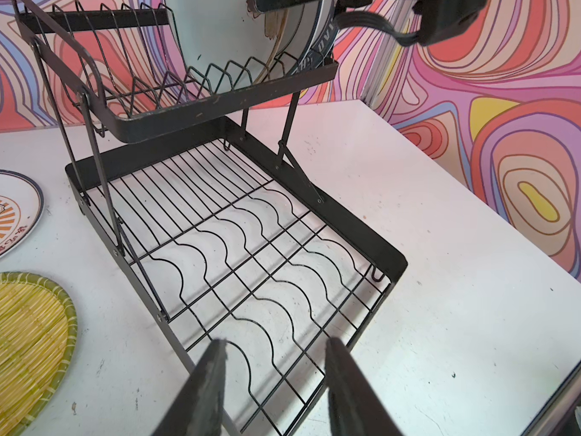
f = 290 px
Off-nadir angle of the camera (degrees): 44°
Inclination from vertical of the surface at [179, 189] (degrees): 88°
